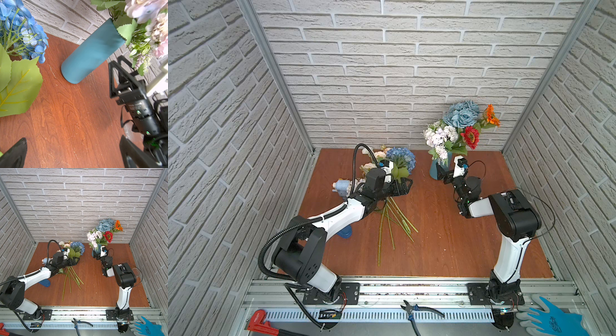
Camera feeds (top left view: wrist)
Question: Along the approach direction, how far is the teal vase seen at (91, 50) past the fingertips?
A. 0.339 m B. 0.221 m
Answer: B. 0.221 m

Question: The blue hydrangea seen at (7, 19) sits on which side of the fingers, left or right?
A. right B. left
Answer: B. left

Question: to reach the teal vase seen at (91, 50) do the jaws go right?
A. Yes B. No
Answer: A. Yes

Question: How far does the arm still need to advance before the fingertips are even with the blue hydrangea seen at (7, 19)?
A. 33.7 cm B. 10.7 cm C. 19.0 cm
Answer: C. 19.0 cm

